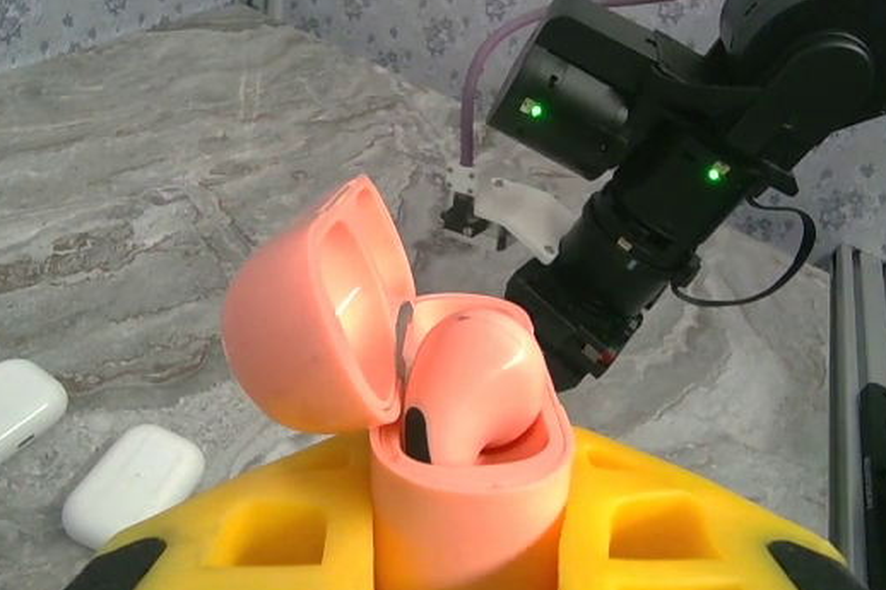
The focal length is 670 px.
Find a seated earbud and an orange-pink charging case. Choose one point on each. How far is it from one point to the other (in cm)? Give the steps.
Seated earbud: pixel (476, 385), depth ≈ 6.9 cm
Orange-pink charging case: pixel (466, 536), depth ≈ 6.2 cm
Offset across the image ≈ 1.2 cm
Depth offset = 6.9 − 6.2 = 0.7 cm
Total distance = √(offset across the image² + depth offset²) = √(1.2² + 0.7²) = 1.4 cm
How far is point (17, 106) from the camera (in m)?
0.53
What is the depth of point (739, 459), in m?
0.42
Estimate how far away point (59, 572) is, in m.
0.28
